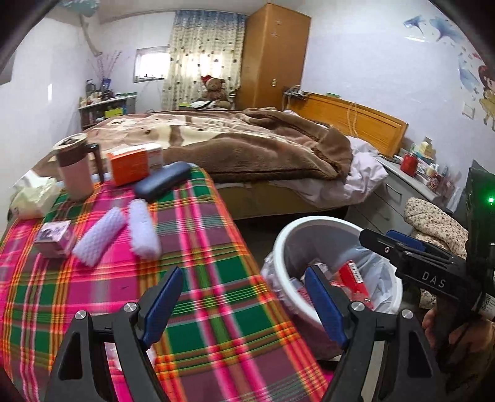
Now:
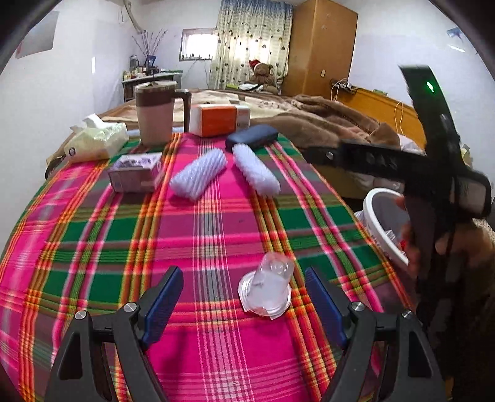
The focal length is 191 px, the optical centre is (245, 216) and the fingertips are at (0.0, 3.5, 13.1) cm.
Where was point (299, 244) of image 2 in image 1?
[170, 311]
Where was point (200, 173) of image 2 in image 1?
[94, 240]
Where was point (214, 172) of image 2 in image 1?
[111, 234]
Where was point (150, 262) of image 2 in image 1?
[63, 324]
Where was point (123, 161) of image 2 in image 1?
[43, 231]
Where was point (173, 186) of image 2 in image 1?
[75, 256]
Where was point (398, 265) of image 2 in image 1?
[305, 320]
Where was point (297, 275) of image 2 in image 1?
[163, 343]
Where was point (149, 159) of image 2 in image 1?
[59, 229]
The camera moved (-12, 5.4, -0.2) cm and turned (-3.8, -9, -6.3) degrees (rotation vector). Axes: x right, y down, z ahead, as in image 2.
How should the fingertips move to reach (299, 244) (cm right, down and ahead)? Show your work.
Same point in image 1: (170, 311)
Lens distortion: too large to triangulate
Depth by eye: about 19.9 cm
Right of the camera: about 5.8 cm
Down from the camera: about 3.0 cm
Offset = (right, down, depth) - fingertips = (5.8, 3.0, 19.9) - (0.0, 3.5, 13.1) = (5.8, -0.5, 6.8) cm
Between the fingers? no
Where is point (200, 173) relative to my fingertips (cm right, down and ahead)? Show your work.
Same point in image 1: (94, 240)
Lens distortion: too large to triangulate
Depth by eye: about 23.5 cm
Right of the camera: about -5.8 cm
Down from the camera: about -5.6 cm
Offset = (right, down, depth) - fingertips = (-5.8, -5.6, 23.5) - (0.0, 3.5, 13.1) = (-5.8, -9.1, 10.4) cm
Between the fingers? no
